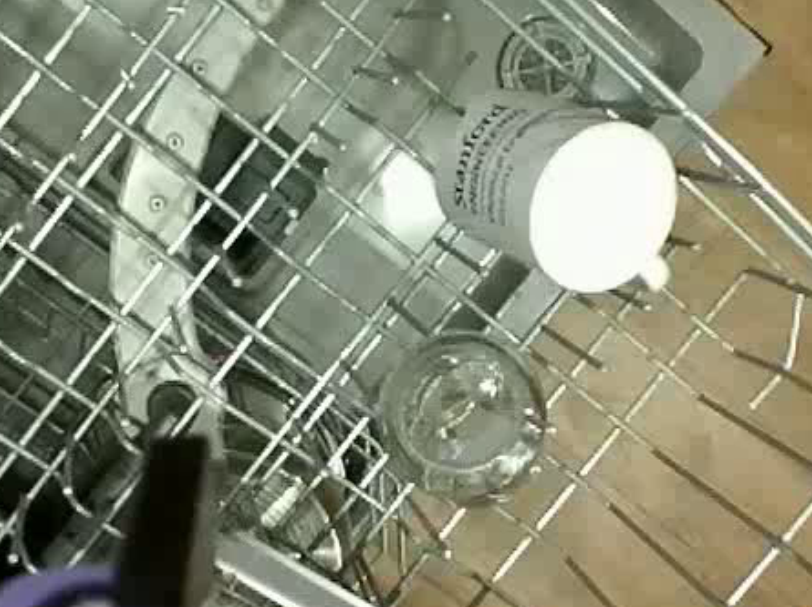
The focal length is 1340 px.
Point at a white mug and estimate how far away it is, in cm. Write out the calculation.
Location: (555, 177)
Endpoints: (436, 176), (676, 208)
Size in the image = √((676 − 436)² + (208 − 176)²) = 242 px
Real size ≈ 11.9 cm
Distance = focal length × real size ÷ size in the image = 1340 × 11.9 ÷ 242 = 65.9 cm
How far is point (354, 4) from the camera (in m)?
0.697
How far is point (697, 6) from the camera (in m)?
1.053
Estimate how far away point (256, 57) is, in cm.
69.9
